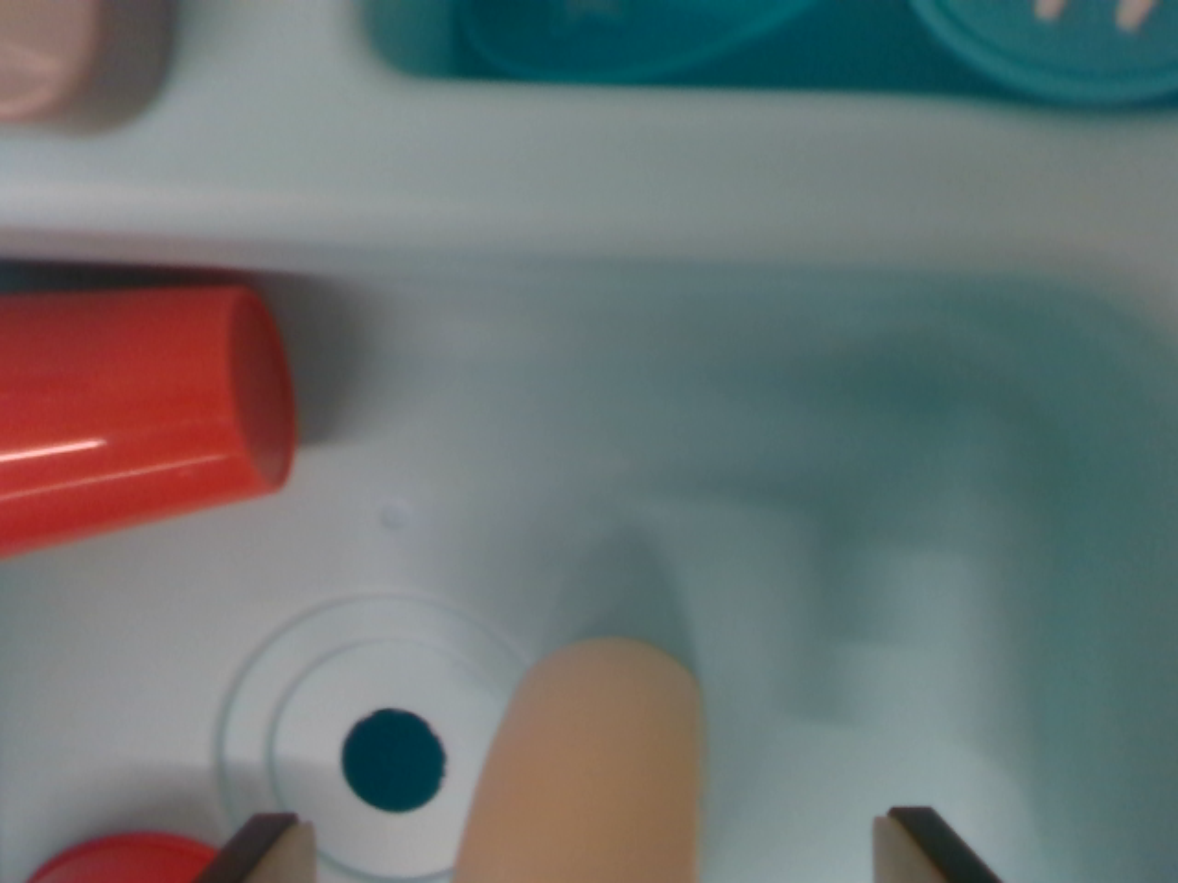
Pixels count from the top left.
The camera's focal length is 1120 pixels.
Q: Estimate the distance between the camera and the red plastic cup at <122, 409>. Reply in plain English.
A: I'd say 15.0 cm.
